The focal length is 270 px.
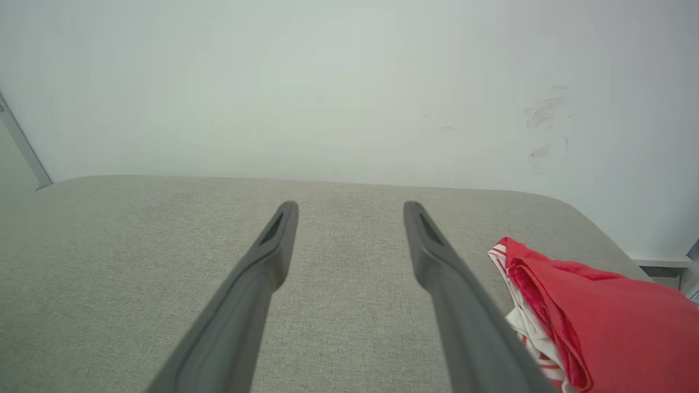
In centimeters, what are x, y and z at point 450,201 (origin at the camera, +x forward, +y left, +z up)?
(45.5, -17.3, -1.4)

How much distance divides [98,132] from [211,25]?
48.1 centimetres

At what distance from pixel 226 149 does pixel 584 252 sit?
2.478 feet

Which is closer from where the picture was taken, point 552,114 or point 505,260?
point 505,260

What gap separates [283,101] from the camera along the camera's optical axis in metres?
0.627

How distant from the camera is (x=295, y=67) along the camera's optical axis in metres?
0.589

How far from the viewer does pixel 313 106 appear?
62.3 centimetres

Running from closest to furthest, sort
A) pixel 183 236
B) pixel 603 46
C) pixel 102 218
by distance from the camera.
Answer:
pixel 183 236
pixel 102 218
pixel 603 46

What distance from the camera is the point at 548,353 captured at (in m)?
0.226

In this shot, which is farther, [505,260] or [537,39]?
[537,39]

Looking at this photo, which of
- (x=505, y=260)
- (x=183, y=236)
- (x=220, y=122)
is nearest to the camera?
(x=505, y=260)

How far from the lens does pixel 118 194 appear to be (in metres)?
0.502

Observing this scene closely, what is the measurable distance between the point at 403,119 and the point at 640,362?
52.7 centimetres

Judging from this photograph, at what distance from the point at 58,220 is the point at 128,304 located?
0.292 meters

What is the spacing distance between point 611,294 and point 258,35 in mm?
701

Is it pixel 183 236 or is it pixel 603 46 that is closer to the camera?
pixel 183 236

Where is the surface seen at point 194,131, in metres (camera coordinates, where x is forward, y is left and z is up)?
(0.693, 0.401, 0.160)

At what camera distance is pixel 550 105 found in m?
0.559

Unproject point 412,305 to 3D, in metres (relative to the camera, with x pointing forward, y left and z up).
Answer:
(0.272, -0.065, -0.115)

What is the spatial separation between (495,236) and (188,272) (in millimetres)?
397

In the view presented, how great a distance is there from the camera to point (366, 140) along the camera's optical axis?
647 millimetres

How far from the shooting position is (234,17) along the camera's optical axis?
0.556m

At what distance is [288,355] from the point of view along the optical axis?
234 mm
